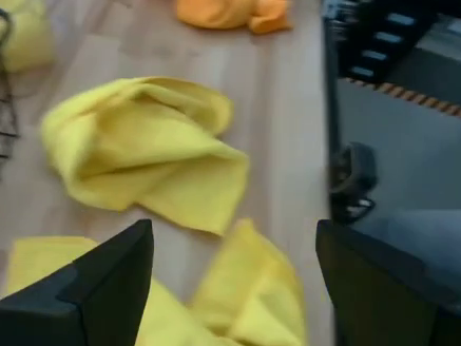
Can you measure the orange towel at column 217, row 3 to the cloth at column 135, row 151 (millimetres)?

266

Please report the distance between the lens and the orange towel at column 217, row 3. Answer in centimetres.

45.6

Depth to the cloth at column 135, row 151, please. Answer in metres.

0.312

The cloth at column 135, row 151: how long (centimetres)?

20.4

